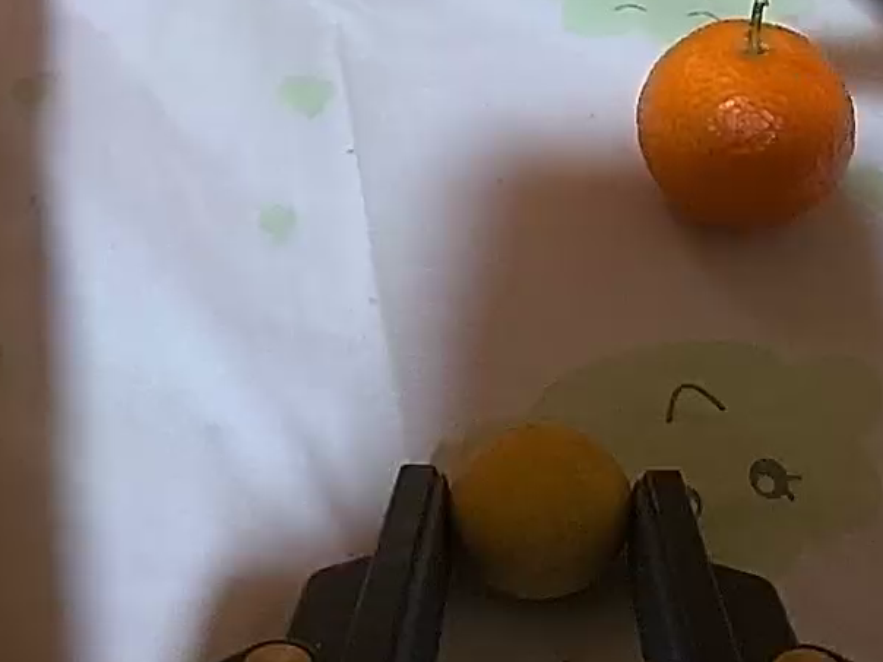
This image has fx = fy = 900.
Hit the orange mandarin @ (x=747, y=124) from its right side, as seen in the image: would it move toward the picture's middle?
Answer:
yes
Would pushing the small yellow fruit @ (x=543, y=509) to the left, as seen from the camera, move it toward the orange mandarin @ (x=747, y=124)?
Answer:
no
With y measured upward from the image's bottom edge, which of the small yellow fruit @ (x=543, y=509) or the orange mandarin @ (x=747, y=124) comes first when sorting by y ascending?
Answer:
the small yellow fruit
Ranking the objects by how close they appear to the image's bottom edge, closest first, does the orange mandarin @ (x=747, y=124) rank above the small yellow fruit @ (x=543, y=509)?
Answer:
no
